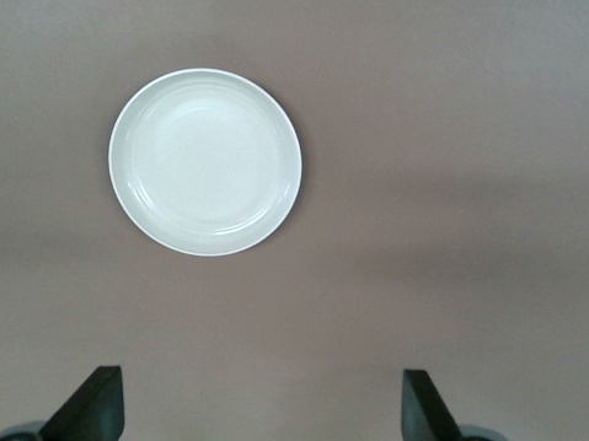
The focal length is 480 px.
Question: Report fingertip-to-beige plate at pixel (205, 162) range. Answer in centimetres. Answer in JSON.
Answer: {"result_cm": 37.6}

